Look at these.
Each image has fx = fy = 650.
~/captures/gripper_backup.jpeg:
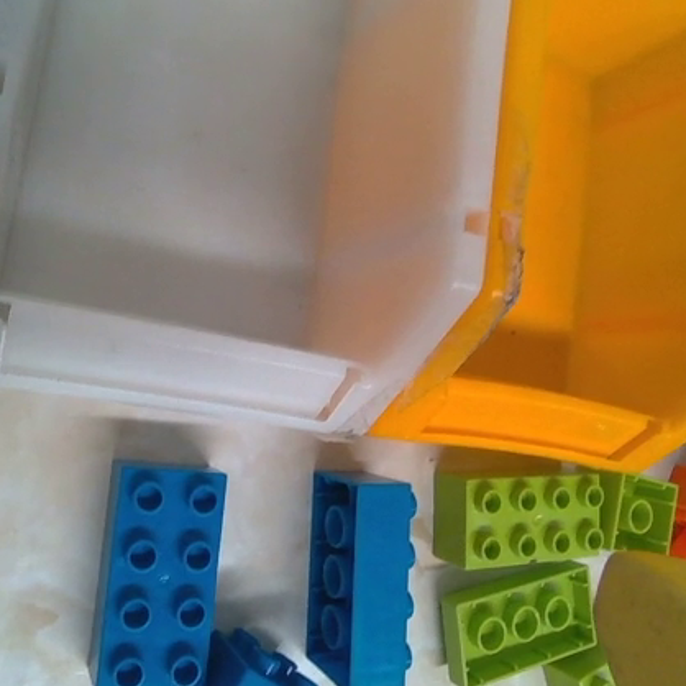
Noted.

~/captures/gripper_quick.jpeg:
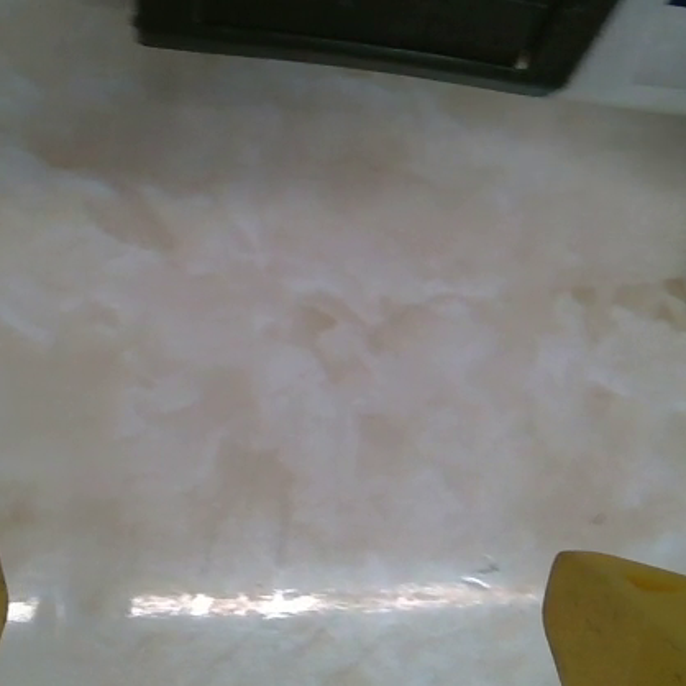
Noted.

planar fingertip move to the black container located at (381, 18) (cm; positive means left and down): -3, -7
